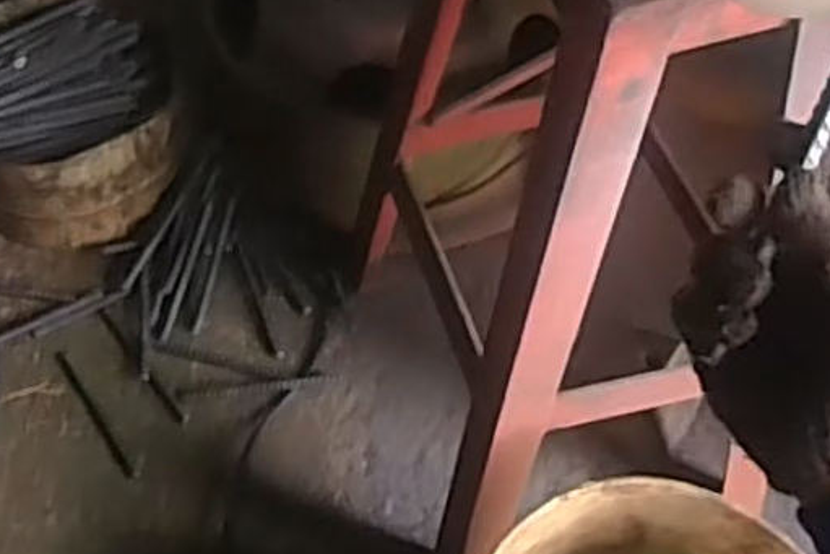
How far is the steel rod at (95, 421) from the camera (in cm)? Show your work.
Edge pixels: (57, 351), (133, 478)
Real size ≈ 16.6 cm
Size in pixels = √((133 - 57)² + (478 - 351)²) = 148 px
Focal length ≈ 1070 px
Distance from the camera = focal length × real size / size in pixels = 1070 × 16.6 / 148 = 120.0 cm
